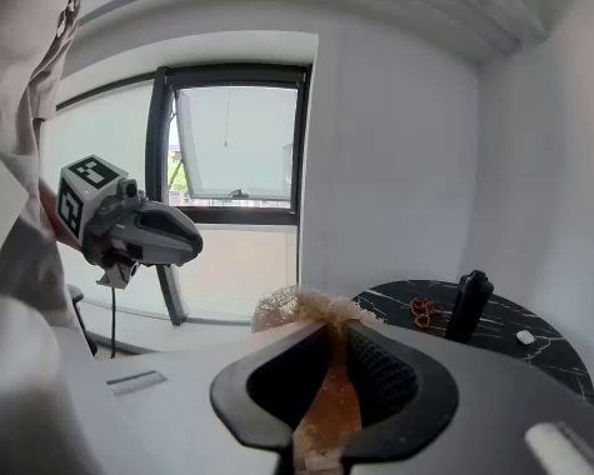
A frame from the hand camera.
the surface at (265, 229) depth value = 119 centimeters.
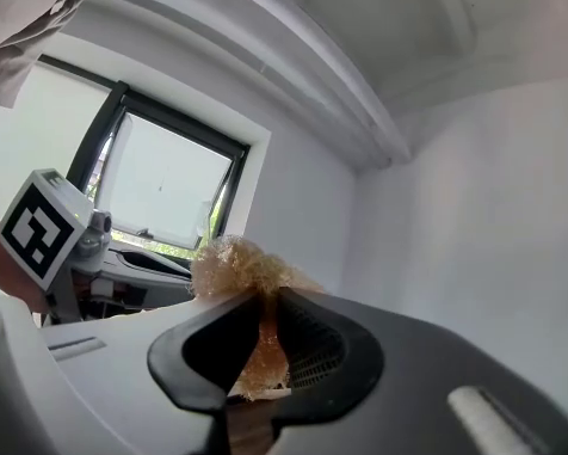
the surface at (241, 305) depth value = 9 centimeters.
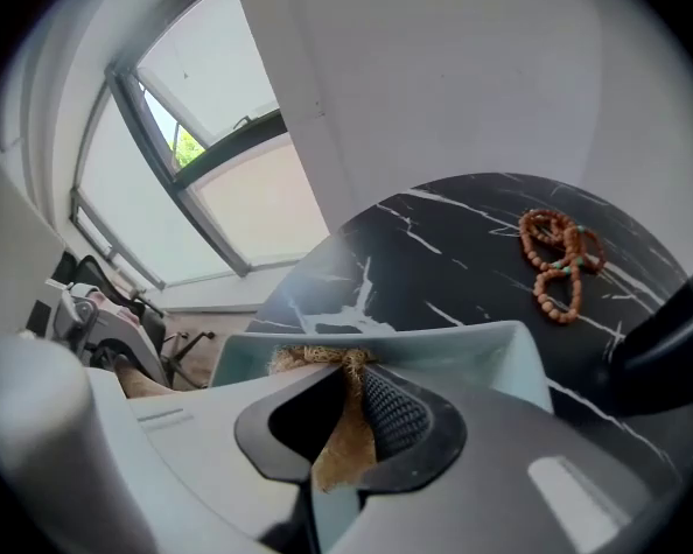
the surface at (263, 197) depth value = 91 centimeters.
